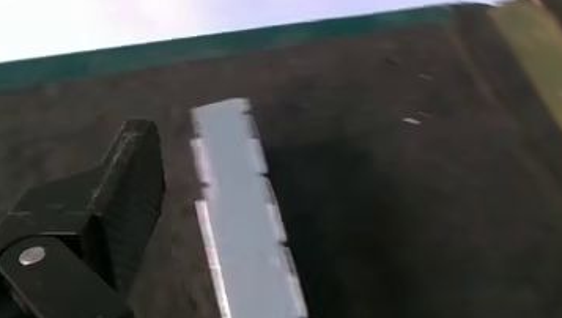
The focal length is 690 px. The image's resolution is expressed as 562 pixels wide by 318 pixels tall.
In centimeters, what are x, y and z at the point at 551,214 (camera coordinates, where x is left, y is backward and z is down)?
(-12.1, -30.0, 2.5)

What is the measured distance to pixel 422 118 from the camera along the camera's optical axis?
0.308 meters

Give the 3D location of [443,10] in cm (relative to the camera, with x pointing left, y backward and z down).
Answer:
(-8.4, -34.6, -7.7)

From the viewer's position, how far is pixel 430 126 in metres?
0.306

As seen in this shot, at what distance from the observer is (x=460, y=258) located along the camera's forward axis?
0.279 m

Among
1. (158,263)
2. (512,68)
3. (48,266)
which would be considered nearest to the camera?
(48,266)

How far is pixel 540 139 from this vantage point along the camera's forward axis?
31.8 centimetres

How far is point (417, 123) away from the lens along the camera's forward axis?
30.6 centimetres

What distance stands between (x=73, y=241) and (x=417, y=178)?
0.198 m

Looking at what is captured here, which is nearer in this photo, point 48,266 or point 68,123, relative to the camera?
point 48,266

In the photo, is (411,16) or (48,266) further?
(411,16)

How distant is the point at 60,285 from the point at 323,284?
0.165 metres

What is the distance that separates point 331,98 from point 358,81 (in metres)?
0.018

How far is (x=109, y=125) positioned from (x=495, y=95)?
7.06 inches

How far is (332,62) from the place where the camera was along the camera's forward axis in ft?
1.017

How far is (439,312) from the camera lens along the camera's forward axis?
0.873 feet

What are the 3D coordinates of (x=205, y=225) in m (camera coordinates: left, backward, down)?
(0.026, -0.248, 0.023)

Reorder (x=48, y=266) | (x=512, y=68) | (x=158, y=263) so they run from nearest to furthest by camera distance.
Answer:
(x=48, y=266) → (x=158, y=263) → (x=512, y=68)

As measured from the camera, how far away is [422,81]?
12.51 inches

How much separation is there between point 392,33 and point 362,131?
63 millimetres

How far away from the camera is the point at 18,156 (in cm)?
24.6

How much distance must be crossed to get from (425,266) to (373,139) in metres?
0.058
